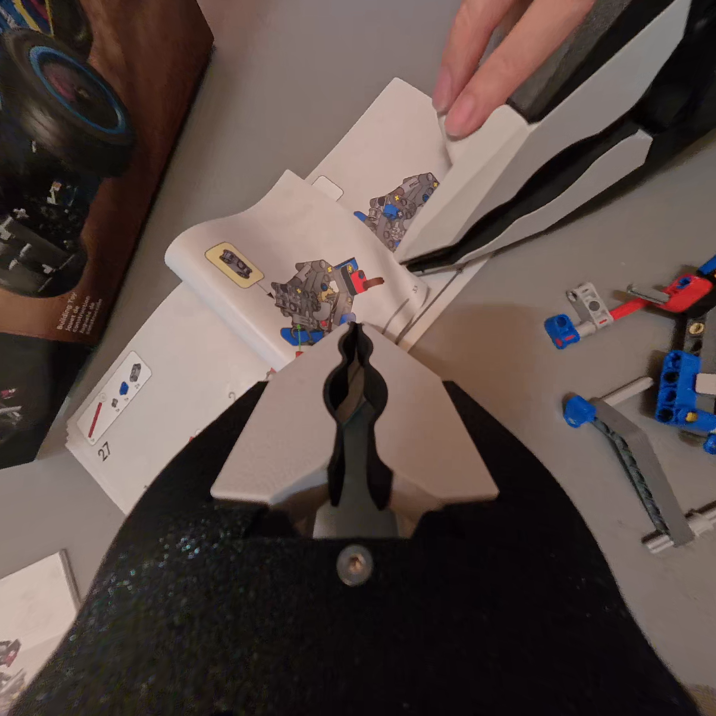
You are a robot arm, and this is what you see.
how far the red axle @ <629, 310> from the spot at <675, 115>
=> About 0.072 metres apart.
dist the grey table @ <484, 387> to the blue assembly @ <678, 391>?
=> Roughly 0.071 metres in a straight line.
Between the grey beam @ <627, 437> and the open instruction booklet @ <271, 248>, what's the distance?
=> Around 0.179 metres, point to point.
